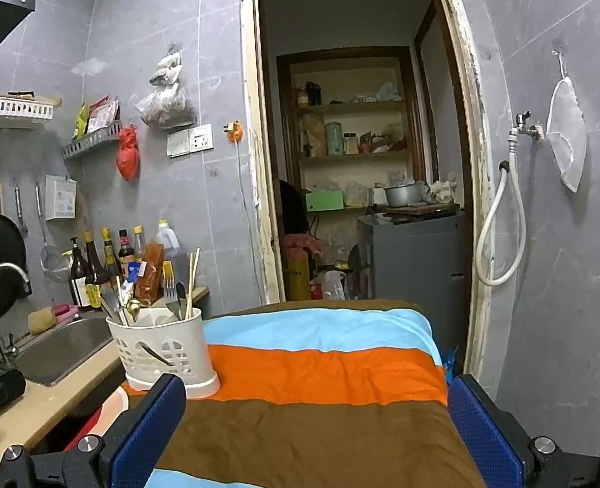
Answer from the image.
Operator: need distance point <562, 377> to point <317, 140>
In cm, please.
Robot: Approximately 203.0 cm
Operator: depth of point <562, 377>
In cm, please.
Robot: Approximately 54.5 cm
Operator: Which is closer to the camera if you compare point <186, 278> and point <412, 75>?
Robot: Point <186, 278>
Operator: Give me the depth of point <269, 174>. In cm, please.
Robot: Approximately 100.5 cm
